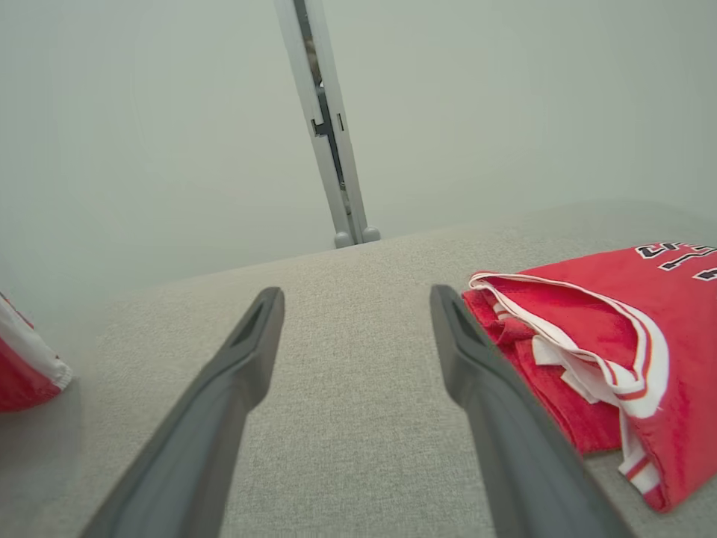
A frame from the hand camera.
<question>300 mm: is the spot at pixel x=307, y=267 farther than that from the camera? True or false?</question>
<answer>True</answer>
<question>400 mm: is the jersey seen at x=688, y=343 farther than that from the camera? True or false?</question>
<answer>False</answer>
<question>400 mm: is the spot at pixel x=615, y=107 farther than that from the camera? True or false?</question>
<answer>True</answer>
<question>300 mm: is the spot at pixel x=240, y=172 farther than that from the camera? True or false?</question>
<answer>True</answer>
